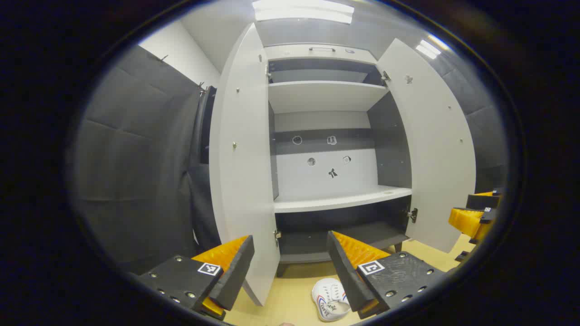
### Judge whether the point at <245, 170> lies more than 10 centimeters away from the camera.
Yes

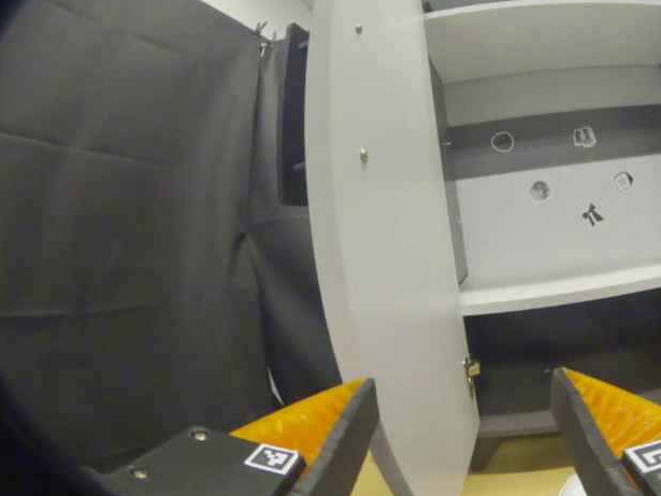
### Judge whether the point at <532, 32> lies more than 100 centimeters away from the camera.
No

